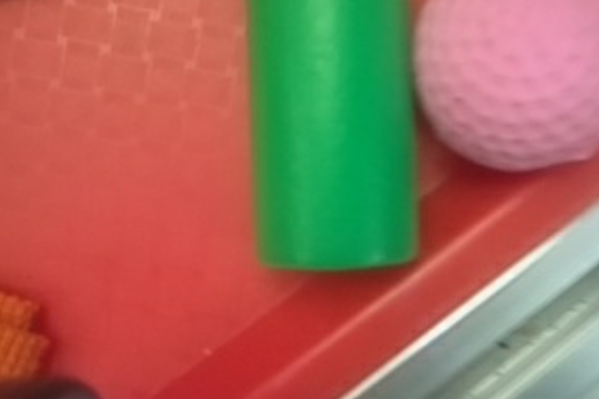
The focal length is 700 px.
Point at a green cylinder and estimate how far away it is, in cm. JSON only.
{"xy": [332, 77], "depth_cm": 11.4}
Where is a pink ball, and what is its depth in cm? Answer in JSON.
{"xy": [528, 39], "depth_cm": 11.3}
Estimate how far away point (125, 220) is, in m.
0.135
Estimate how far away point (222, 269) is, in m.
0.139
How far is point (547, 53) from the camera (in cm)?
11.3
